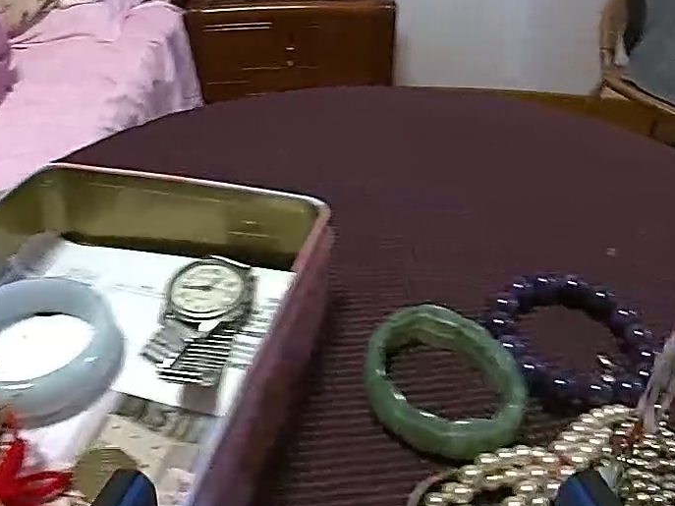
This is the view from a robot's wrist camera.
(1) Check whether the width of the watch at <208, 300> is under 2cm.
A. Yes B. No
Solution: B
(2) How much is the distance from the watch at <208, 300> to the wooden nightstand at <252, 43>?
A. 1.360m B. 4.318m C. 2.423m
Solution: A
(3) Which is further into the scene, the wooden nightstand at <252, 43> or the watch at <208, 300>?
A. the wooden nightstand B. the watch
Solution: A
